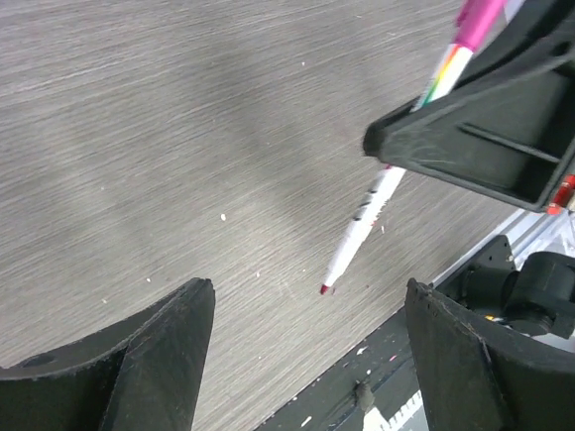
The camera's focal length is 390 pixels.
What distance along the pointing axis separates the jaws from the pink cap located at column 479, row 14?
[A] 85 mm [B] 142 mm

[A] 85 mm

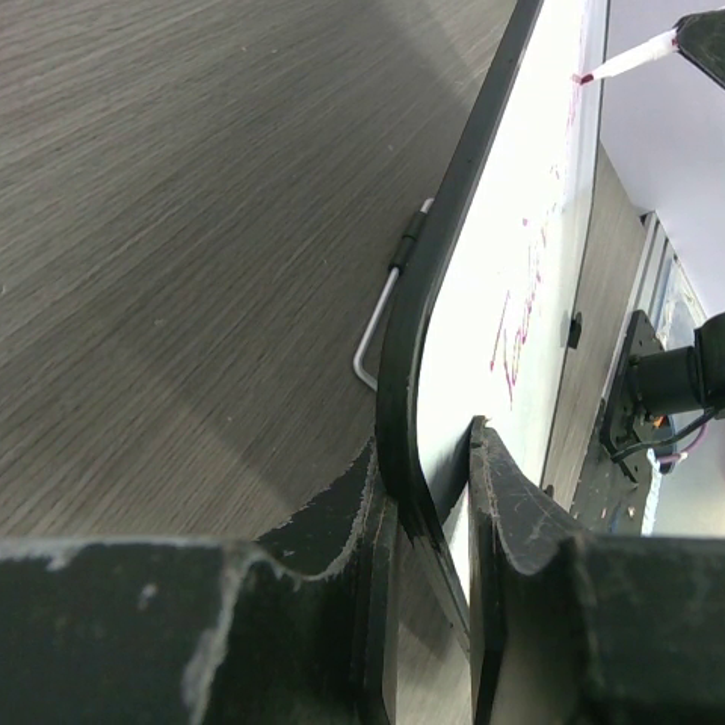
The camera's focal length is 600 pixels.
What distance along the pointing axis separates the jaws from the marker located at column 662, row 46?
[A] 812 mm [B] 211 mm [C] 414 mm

[B] 211 mm

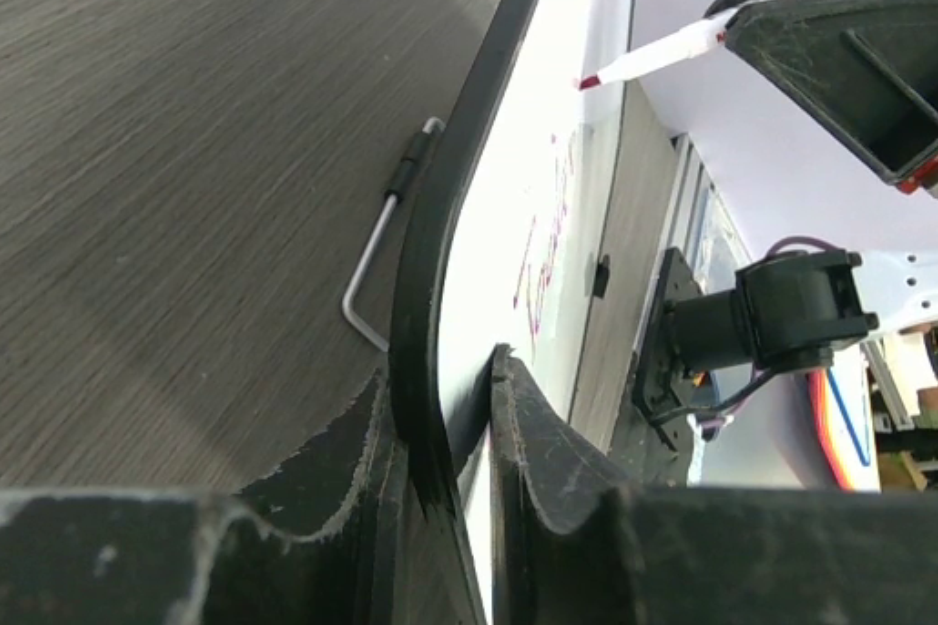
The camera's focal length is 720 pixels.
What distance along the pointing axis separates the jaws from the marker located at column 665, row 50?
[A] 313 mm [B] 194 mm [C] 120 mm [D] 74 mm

[C] 120 mm

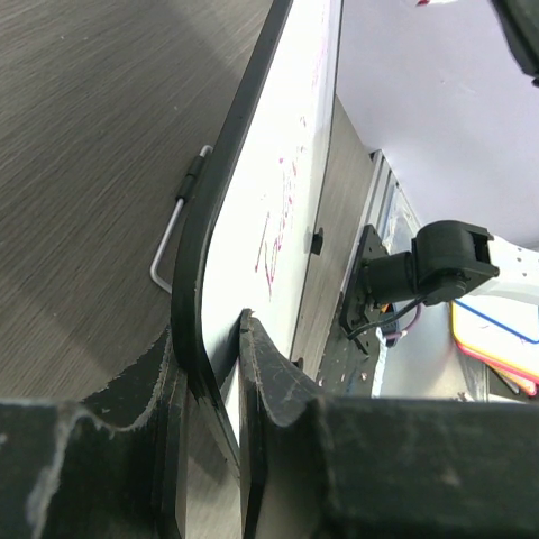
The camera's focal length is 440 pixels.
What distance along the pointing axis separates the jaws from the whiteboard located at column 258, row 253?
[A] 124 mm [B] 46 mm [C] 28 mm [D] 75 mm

[C] 28 mm

